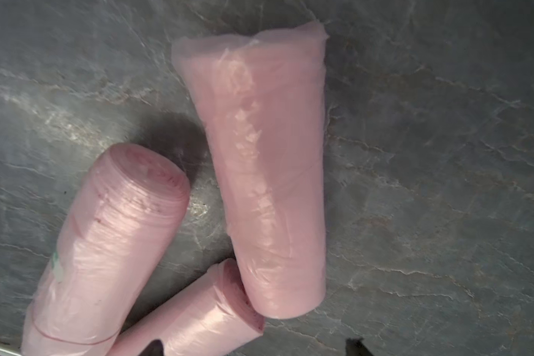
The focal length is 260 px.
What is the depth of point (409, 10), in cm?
12.2
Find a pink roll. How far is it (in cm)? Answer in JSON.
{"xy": [255, 80], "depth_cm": 8.9}
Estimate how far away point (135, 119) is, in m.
0.14
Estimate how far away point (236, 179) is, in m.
0.11
